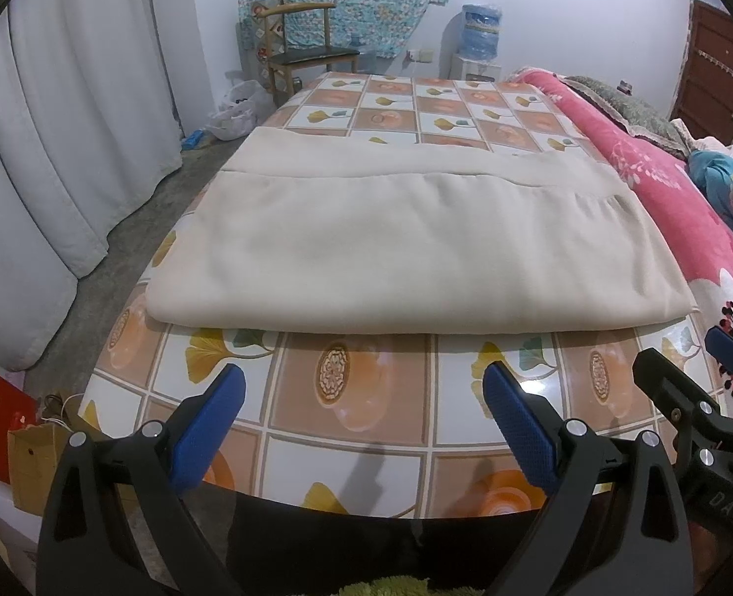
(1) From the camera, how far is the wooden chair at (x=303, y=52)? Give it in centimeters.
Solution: roughly 120.4 centimeters
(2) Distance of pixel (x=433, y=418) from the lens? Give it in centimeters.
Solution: roughly 17.1 centimeters
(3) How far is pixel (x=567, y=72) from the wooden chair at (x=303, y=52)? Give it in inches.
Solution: roughly 70.1 inches
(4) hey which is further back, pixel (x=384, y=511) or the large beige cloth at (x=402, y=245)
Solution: the large beige cloth at (x=402, y=245)
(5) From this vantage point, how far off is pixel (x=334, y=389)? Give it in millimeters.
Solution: roughly 182 millimeters
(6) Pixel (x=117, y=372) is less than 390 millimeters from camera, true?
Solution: yes
